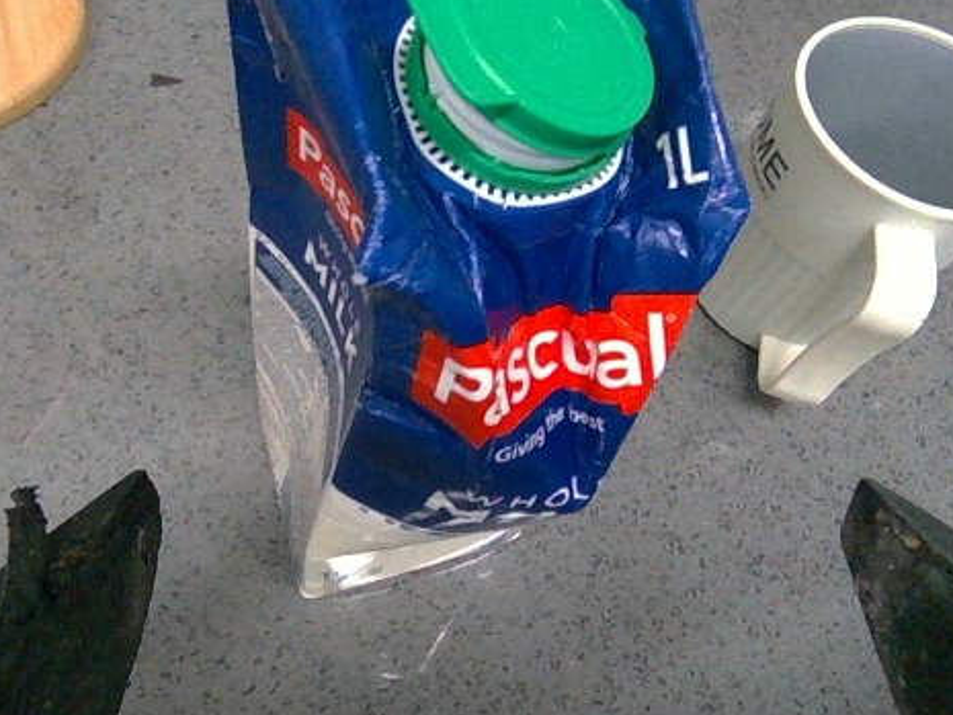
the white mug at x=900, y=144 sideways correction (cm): right: 16.4
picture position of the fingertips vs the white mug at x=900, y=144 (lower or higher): lower
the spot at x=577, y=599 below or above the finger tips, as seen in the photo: below
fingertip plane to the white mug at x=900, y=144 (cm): 21.2
